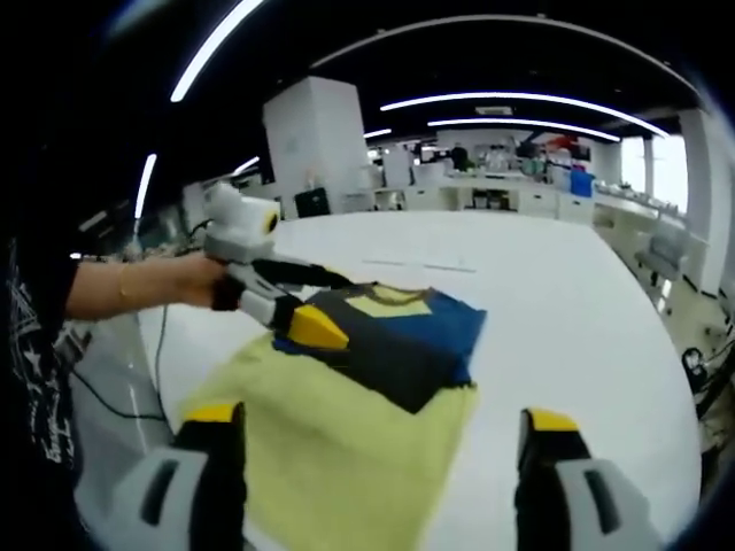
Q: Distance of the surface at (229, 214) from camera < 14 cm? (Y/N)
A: N.
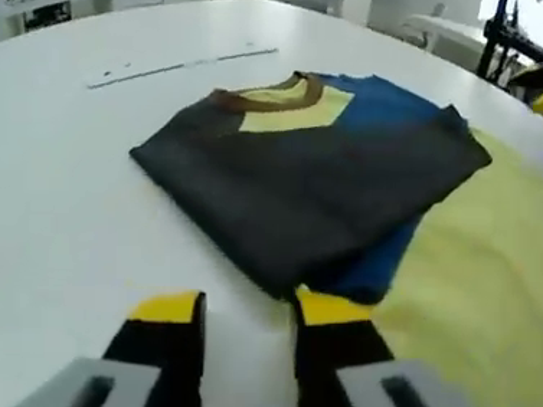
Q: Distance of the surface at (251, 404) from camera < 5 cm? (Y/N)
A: N.
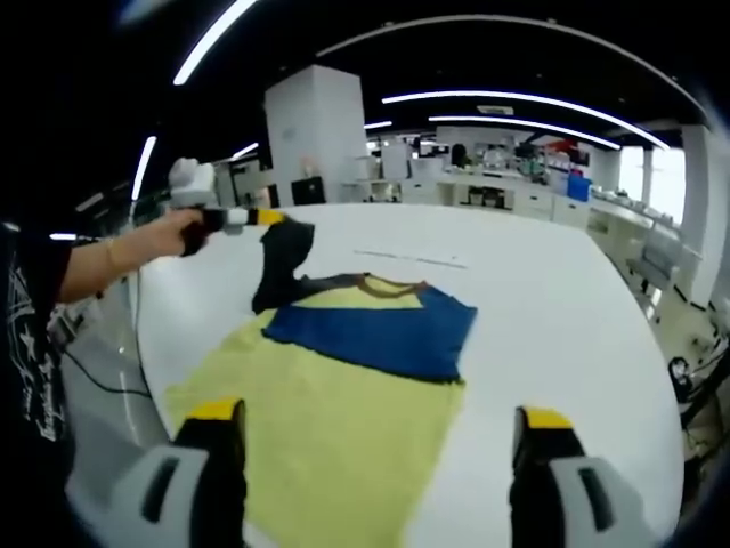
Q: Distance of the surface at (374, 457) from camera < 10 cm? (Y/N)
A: N.
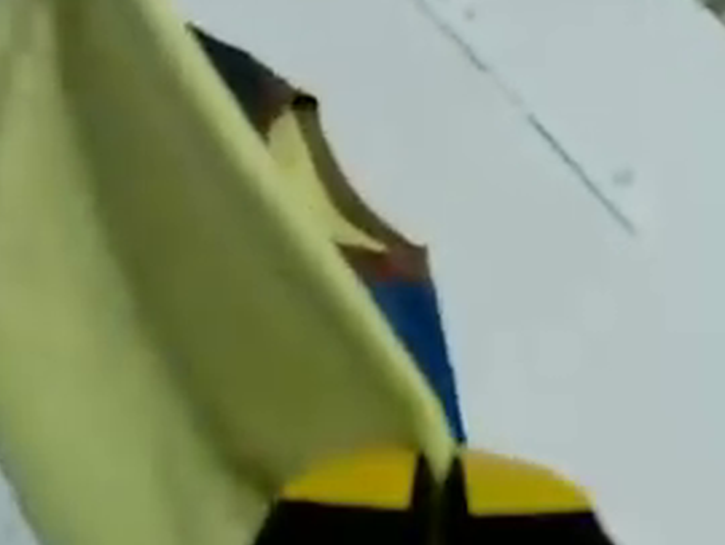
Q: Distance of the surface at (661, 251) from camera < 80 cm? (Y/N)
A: Y.
